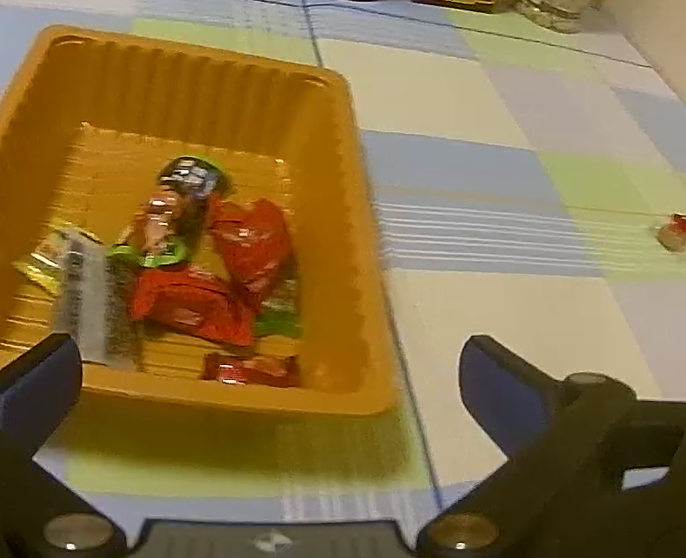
the spot at <606, 509> distance from lens: 7 centimetres.
nearer item, the spot at <386, 284> vs the spot at <154, 204>: The spot at <154, 204>.
point-to-point distance the spot at <565, 463>–the spot at <626, 338>: 38 centimetres.
d(the spot at <153, 394>, the spot at <154, 204>): 14 centimetres.
the spot at <626, 338> camera range: 42 centimetres.
range to the spot at <153, 394>: 24 centimetres.
the spot at <54, 108> range from camera: 38 centimetres.
the spot at <565, 463> depth (from camera): 8 centimetres.
